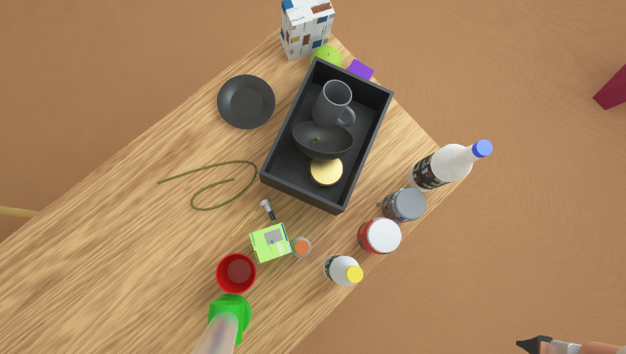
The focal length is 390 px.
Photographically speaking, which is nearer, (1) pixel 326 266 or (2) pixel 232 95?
(1) pixel 326 266

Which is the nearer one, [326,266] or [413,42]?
[326,266]

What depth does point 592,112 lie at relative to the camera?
1897 mm

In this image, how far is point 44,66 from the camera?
1669 mm

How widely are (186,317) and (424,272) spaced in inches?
43.87

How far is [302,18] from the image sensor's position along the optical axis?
0.850 m

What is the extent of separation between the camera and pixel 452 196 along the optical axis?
5.739 feet

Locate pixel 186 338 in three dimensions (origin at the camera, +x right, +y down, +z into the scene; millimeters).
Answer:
(-282, 359, 866)

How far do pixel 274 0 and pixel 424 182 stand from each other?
1.334m

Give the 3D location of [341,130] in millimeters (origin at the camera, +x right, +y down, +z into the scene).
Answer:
(69, -115, 951)

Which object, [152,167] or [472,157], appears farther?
[152,167]

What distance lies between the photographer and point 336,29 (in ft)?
6.029

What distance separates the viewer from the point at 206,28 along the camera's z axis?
69.80 inches

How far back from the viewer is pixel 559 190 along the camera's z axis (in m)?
1.807

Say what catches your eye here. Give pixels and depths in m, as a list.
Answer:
- can (325, 172): 0.925 m
- cup (235, 273): 0.897 m
- mug (331, 110): 0.881 m
- plate (246, 102): 0.971 m

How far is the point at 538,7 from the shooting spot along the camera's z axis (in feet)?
6.470

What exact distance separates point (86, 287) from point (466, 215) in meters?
1.481

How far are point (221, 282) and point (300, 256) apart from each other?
0.179m
